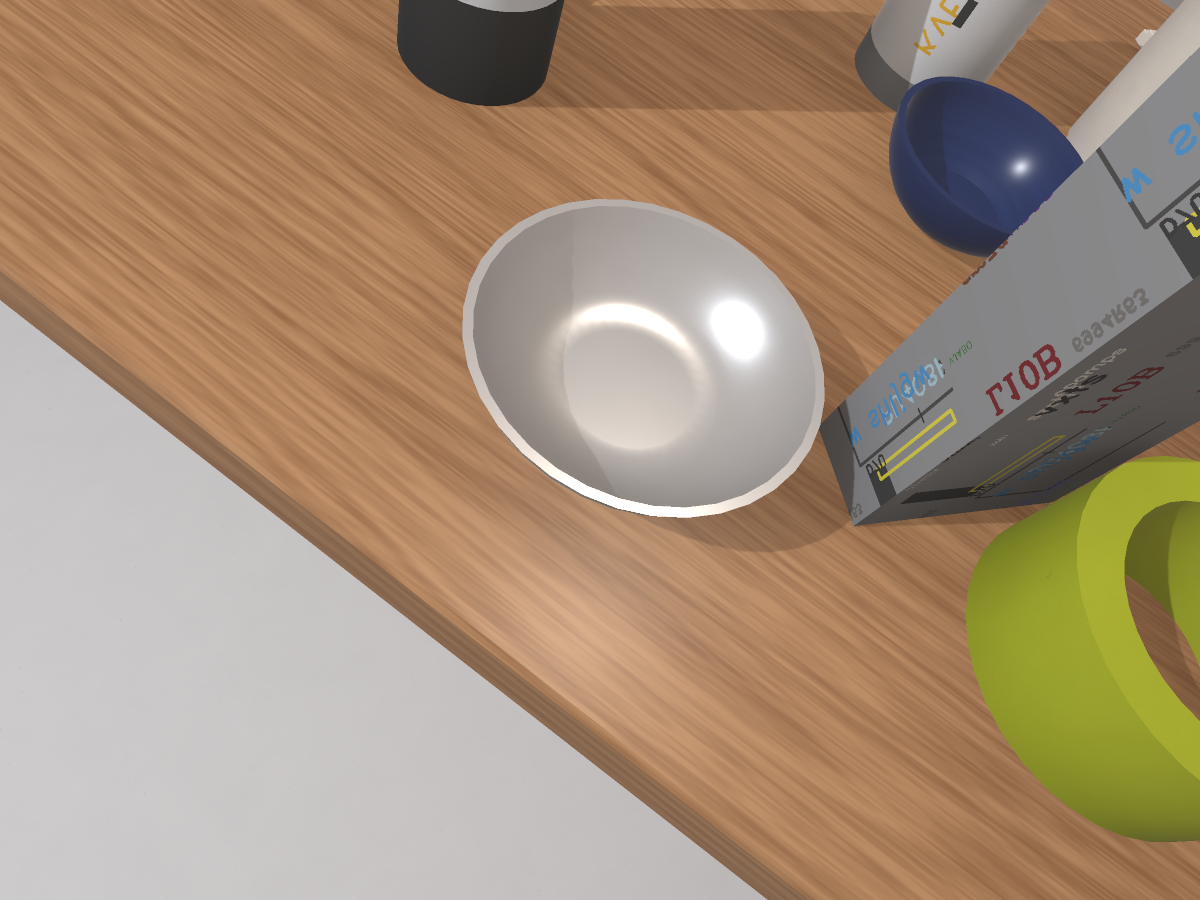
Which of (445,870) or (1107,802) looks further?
(445,870)

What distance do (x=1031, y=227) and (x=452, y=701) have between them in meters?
0.959

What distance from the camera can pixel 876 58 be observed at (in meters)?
0.378

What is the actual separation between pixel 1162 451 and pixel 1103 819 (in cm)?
15.7

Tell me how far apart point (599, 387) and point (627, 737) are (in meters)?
0.107

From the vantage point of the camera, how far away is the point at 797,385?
0.262m

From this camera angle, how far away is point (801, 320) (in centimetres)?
26.7

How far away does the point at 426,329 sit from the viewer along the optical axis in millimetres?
264

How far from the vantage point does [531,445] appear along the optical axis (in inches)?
9.22

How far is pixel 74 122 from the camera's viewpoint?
265 mm

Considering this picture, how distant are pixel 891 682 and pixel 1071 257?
0.430 ft

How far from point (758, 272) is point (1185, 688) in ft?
0.654

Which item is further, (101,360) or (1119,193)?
(101,360)

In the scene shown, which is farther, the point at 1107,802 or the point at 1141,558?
the point at 1141,558

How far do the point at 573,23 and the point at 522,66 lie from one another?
0.064m

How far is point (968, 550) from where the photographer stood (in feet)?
0.914

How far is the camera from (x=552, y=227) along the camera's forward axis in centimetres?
26.2

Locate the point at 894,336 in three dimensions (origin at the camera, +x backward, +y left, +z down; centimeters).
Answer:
(-31.7, -11.3, -4.4)

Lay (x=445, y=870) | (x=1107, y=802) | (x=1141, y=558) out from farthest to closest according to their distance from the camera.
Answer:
(x=445, y=870)
(x=1141, y=558)
(x=1107, y=802)

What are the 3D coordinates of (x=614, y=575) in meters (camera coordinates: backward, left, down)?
(-0.241, -0.004, 0.037)

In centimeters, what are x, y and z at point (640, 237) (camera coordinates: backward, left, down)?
(-27.7, -1.4, -7.1)

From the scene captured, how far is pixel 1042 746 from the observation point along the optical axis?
9.39 inches

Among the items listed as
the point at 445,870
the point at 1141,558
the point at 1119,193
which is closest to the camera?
the point at 1119,193
